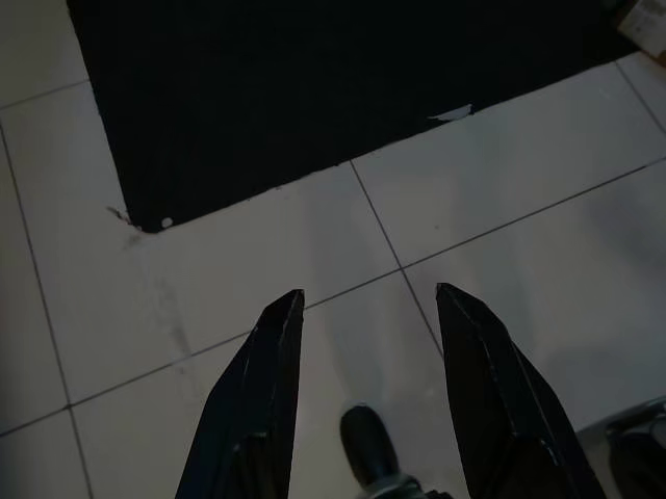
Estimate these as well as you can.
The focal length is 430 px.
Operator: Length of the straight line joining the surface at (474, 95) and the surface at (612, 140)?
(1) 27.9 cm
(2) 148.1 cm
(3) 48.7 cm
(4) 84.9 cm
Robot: 1
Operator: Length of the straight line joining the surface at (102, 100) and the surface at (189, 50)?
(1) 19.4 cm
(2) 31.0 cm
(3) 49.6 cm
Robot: 1
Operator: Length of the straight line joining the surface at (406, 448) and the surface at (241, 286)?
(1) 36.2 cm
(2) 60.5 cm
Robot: 1
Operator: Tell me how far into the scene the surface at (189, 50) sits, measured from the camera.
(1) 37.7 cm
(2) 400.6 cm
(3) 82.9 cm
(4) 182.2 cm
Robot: 3
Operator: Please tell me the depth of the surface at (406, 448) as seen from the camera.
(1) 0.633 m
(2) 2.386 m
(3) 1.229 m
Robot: 1
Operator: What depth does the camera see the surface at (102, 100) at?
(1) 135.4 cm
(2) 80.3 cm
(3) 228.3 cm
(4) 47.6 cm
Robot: 2
